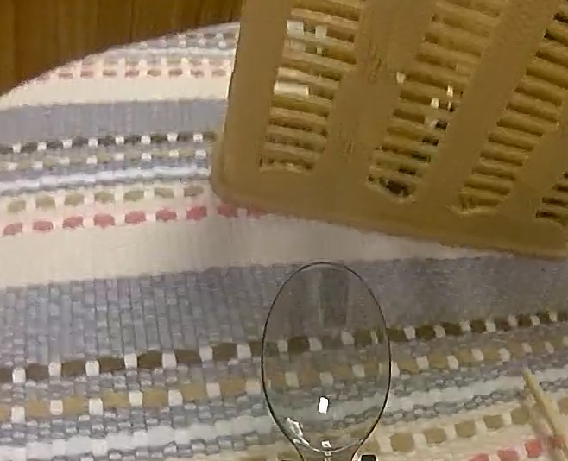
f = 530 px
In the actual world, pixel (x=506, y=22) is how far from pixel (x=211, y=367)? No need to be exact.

16 cm.

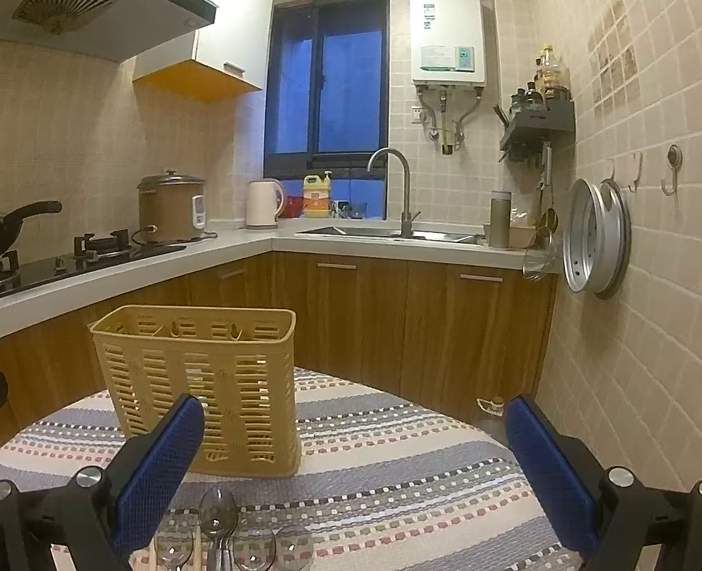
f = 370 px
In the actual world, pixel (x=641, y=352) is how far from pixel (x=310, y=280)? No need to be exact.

109 cm.

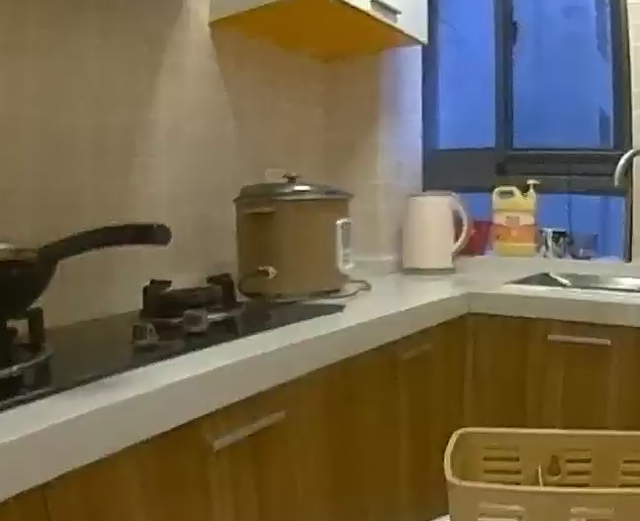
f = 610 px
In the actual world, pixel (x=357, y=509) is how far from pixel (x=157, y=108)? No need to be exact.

98 cm.

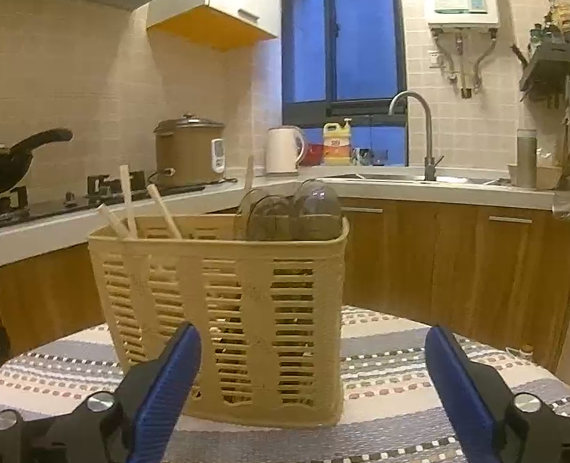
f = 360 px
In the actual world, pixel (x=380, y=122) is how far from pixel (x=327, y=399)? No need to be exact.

172 cm.

